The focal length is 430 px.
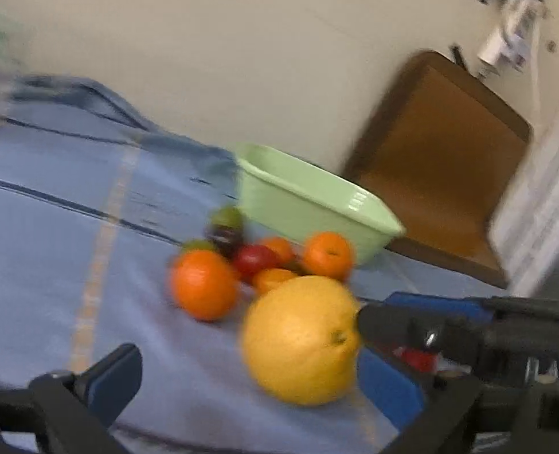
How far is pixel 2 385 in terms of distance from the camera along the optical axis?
0.439 ft

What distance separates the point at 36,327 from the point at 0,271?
0.043 m

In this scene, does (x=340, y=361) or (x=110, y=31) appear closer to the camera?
(x=340, y=361)

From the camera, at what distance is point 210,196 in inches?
15.97

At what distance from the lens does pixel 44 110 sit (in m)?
0.389

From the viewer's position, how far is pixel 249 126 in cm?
54.2

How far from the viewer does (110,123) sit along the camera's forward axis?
0.452m

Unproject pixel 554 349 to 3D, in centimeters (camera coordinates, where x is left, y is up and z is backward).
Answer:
(-10.0, -4.3, -12.7)

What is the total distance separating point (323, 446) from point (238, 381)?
0.175 ft

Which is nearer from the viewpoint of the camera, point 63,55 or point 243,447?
point 243,447

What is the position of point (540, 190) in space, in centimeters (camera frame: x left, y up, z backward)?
(-51.8, 7.9, -73.2)

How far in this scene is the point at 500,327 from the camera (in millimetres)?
146

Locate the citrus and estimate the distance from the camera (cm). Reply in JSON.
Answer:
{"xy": [300, 342], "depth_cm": 18.0}

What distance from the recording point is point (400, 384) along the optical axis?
105mm

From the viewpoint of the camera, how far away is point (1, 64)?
349 mm

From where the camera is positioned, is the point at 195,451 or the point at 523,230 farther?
the point at 523,230

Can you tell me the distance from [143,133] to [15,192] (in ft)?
0.759

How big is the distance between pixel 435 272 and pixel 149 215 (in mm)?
379
